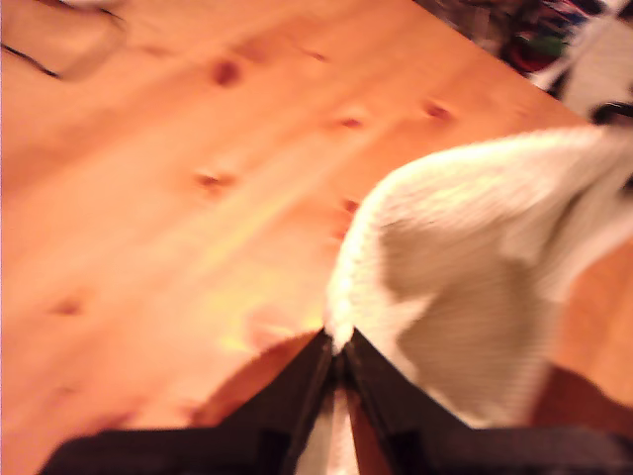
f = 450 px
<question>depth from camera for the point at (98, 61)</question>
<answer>I'd estimate 43.7 cm.</answer>
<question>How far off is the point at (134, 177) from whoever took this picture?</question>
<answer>It's roughly 38.0 cm from the lens.</answer>
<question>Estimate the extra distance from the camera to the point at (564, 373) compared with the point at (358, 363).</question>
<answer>27.0 cm farther.</answer>
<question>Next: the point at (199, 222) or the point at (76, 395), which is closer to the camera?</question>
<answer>Closer: the point at (76, 395)</answer>
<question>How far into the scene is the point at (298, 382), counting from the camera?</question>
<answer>9.7 cm, roughly.</answer>
